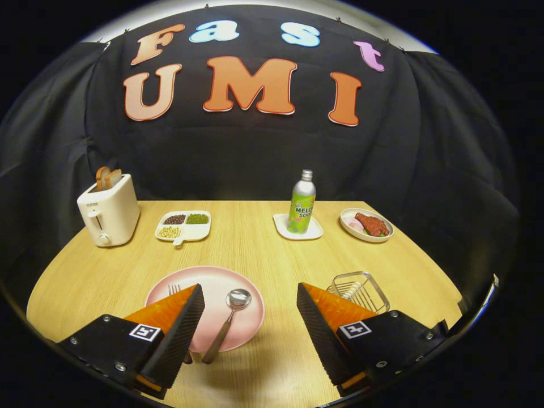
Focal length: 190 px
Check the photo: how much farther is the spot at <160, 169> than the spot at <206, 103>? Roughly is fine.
0.10 m

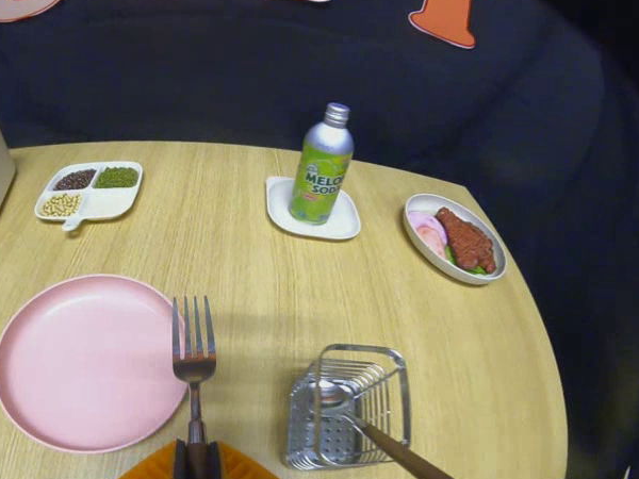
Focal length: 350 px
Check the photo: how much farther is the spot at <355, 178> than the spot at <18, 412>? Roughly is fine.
0.46 m

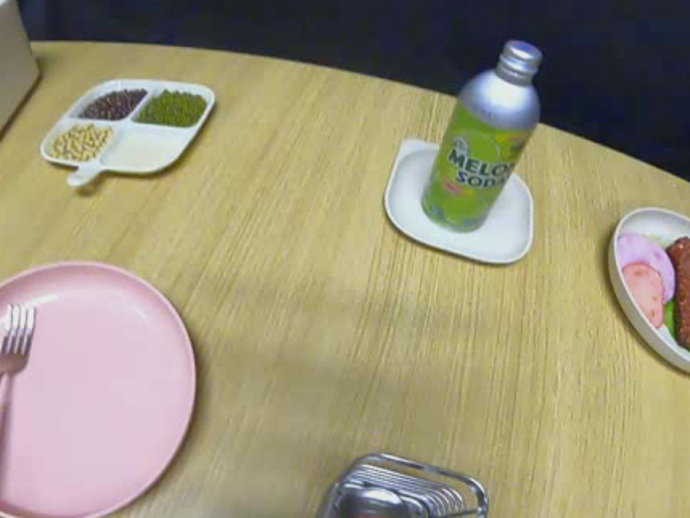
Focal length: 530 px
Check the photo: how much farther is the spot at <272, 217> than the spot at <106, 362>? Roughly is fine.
0.11 m

